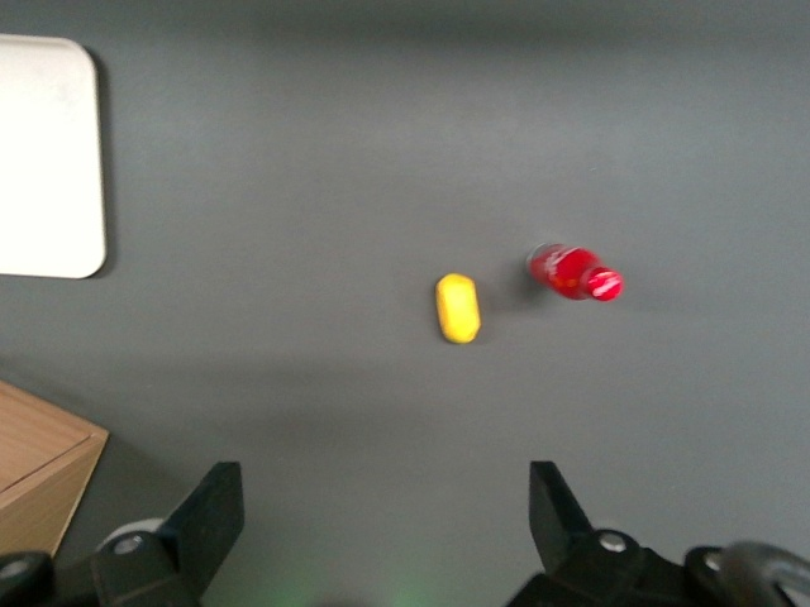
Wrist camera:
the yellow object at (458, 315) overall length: 8.1 centimeters
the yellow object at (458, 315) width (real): 4.4 centimeters
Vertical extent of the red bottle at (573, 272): 18.3 centimeters
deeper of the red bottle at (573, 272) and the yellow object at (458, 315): the yellow object
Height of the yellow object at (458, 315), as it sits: 4.6 centimeters
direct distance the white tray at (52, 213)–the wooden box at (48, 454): 28.0 centimeters
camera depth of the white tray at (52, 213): 57.4 centimeters
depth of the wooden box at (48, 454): 54.2 centimeters
